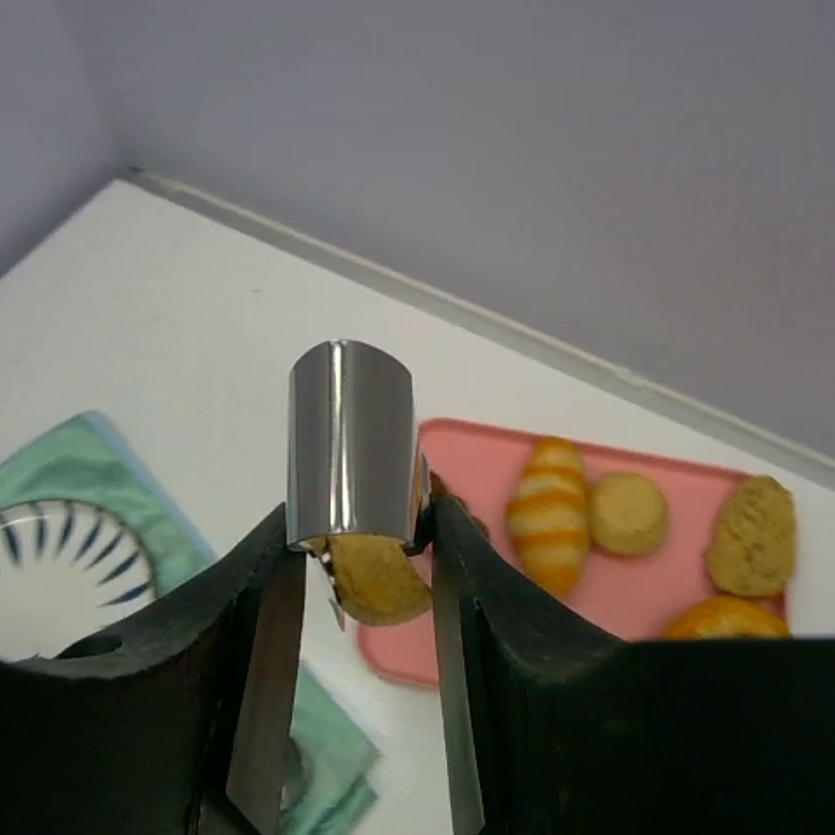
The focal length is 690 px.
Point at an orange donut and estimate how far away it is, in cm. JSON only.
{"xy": [717, 616], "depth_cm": 46.7}
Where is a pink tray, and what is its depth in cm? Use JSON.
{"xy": [628, 595], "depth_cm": 50.8}
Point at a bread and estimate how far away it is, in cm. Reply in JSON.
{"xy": [748, 557], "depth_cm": 49.4}
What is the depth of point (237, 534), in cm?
54.8
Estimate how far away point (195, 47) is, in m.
0.610
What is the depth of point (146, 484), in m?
0.566
